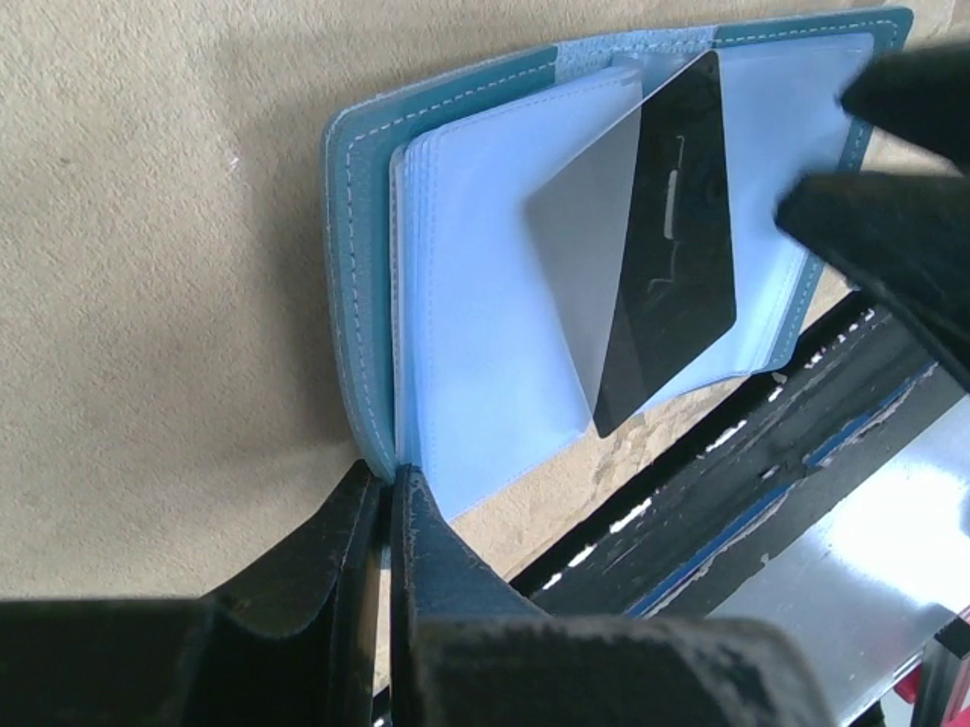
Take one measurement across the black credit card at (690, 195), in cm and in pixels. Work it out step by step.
Actual size ≈ 8.2 cm
Edges: (661, 386), (712, 52)
Size in pixels = sqrt((712 - 661)^2 + (386 - 52)^2) = 338 px
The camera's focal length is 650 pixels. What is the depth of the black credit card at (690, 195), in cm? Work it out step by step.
Distance from the camera = focal length * actual size / size in pixels = 650 * 8.2 / 338 = 15.8 cm
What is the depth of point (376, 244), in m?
0.105
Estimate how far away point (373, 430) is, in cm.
12.6
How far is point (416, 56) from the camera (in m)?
0.118
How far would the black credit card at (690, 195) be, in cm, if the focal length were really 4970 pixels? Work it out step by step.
Distance from the camera = focal length * actual size / size in pixels = 4970 * 8.2 / 338 = 120.6 cm
